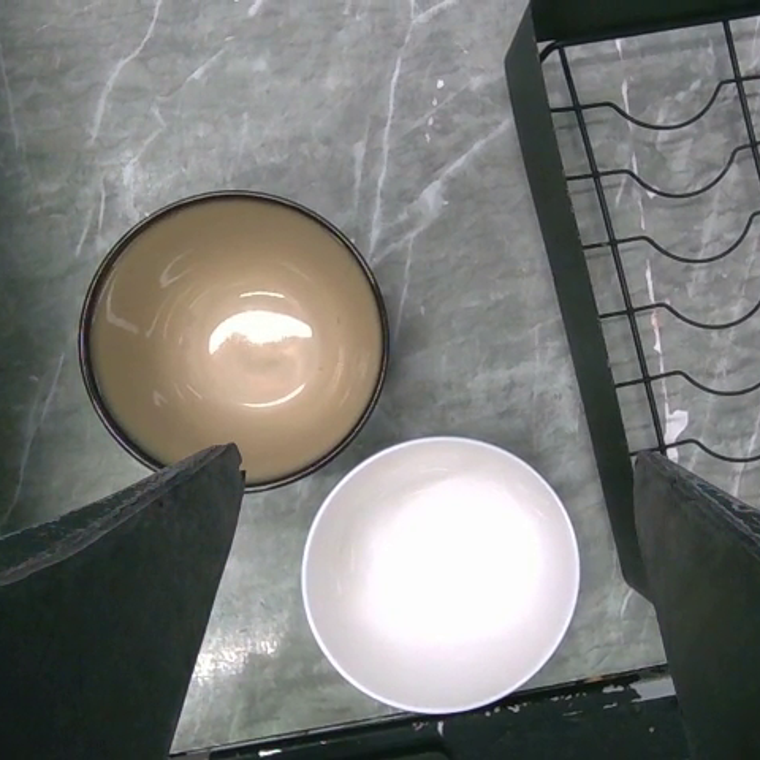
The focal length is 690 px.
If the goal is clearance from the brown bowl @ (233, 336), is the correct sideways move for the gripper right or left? right
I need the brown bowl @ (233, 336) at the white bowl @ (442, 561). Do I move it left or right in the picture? right
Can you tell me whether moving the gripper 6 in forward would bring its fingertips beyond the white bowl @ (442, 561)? Yes
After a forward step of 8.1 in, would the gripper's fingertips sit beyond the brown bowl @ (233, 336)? Yes
